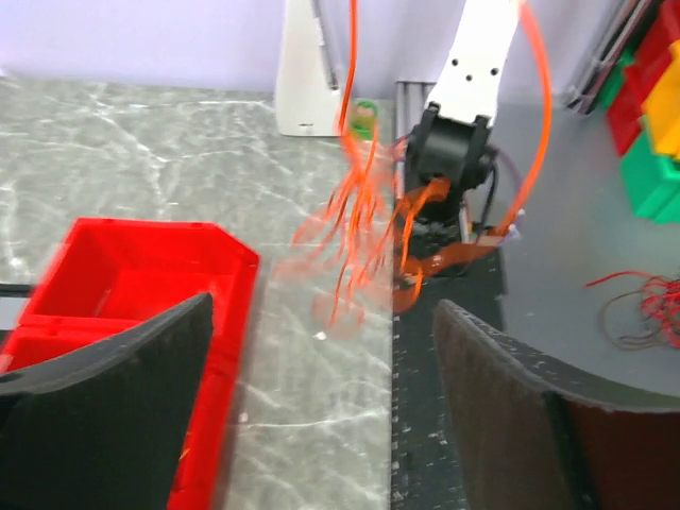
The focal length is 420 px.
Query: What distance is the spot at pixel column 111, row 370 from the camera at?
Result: 8.3 centimetres.
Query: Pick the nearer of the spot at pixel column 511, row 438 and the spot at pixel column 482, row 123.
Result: The spot at pixel column 511, row 438.
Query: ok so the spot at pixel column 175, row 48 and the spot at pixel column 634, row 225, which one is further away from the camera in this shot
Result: The spot at pixel column 175, row 48.
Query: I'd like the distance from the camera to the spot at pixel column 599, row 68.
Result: 60.8 centimetres.
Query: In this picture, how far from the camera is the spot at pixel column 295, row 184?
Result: 55.5 centimetres.
